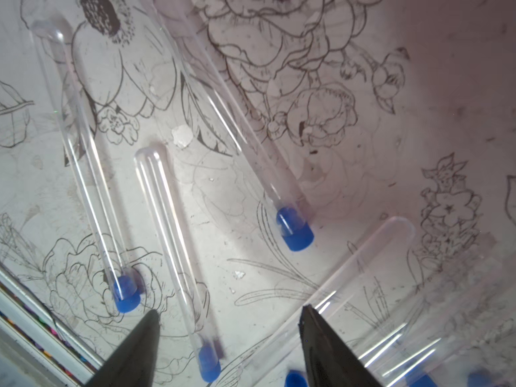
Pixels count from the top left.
- Is the uncapped tube at x=331, y=300 positioned less than 10 centimetres from the arm's fingertips? Answer yes or no.
- yes
- Is the loose stopper at x=295, y=383 on the gripper's right or left side?
- right
- Along the line the hand is pointing, how far ahead of the fingertips does the loose stopper at x=295, y=383 lie?
- 2.7 centimetres
- Is it an upward or downward move in the gripper's image to point at the loose stopper at x=295, y=383?
- down
